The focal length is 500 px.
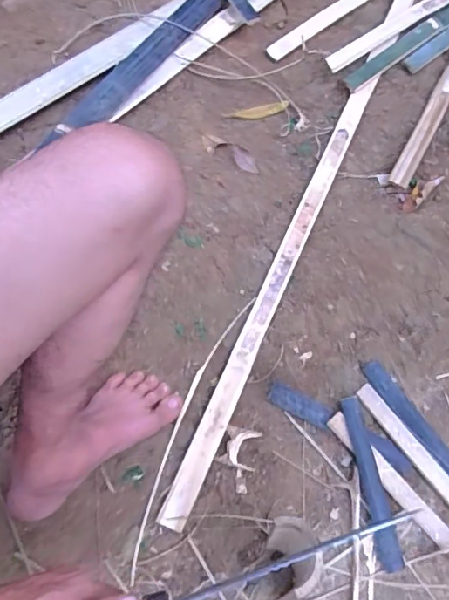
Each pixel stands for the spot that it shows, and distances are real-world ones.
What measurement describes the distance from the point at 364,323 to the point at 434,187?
0.262m

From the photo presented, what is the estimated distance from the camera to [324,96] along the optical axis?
0.863 meters

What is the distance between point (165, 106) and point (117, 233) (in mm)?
569

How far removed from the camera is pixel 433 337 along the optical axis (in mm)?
722

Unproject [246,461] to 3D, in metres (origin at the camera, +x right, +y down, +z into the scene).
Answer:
(0.032, 0.215, 0.701)

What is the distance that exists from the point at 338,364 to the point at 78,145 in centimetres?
49.5

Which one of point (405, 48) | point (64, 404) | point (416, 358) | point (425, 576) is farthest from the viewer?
point (405, 48)

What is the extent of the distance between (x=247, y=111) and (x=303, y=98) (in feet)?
0.342

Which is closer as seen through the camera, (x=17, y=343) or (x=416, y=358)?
(x=17, y=343)

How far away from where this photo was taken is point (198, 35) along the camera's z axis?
87.7cm

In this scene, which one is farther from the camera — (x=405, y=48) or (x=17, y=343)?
(x=405, y=48)

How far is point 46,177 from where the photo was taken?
382 millimetres

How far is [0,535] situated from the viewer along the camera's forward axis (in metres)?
0.692

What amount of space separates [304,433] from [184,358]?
0.199m

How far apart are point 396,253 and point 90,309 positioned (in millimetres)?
508

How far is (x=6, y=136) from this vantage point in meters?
0.826

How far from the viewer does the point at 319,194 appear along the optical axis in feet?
2.624

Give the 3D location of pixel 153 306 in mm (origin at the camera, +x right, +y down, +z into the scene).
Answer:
(-105, 7, 768)

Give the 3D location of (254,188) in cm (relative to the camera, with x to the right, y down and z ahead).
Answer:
(5.1, -18.6, 81.9)

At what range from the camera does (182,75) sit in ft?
2.876

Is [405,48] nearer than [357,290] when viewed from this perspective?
No

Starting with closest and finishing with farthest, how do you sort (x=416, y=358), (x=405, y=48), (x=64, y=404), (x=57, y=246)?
1. (x=57, y=246)
2. (x=64, y=404)
3. (x=416, y=358)
4. (x=405, y=48)

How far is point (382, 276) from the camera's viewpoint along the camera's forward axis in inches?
29.52
